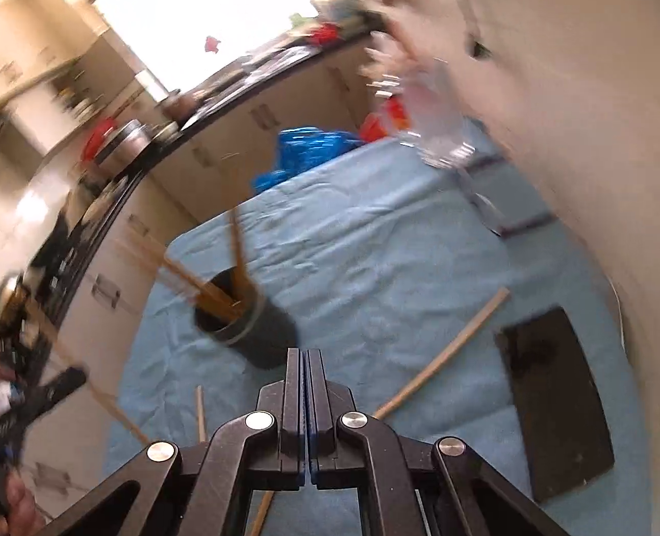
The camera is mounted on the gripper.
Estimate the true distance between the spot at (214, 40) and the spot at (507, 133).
My estimate is 58.6 in.
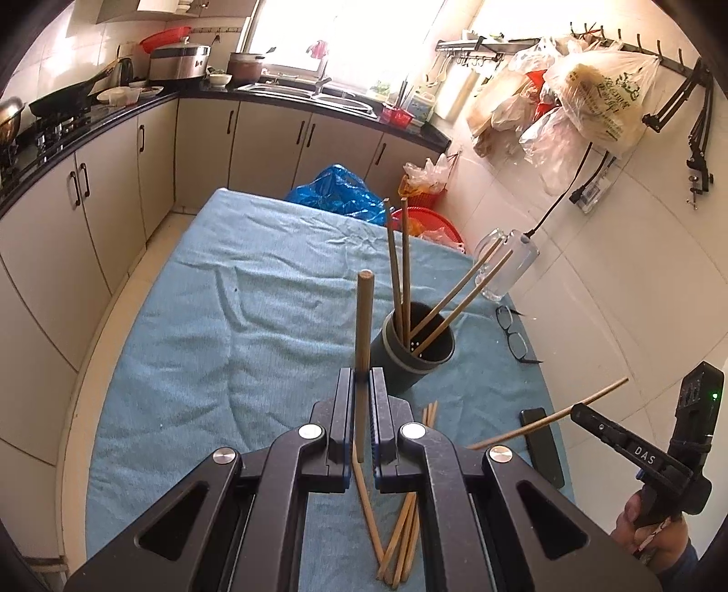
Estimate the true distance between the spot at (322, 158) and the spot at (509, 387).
My estimate is 51.7 in.
